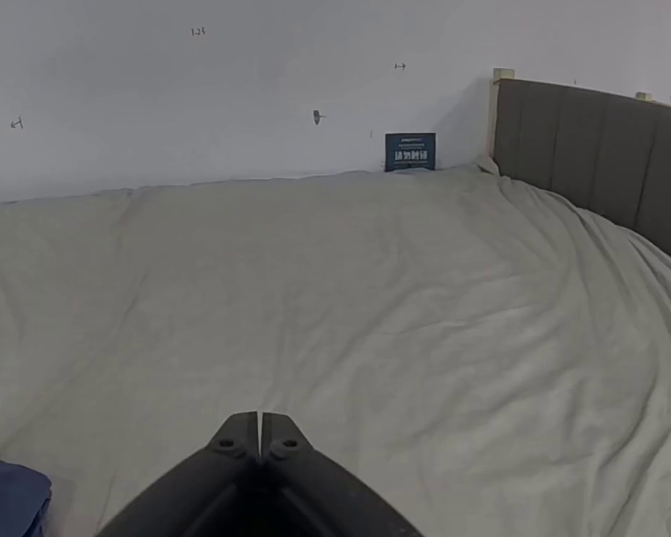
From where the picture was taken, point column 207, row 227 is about 31.8 in away.
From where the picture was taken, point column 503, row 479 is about 12.8 in away.
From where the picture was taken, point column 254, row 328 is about 20.4 in away.
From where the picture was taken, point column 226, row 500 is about 2.9 in away.
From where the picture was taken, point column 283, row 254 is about 27.6 in away.
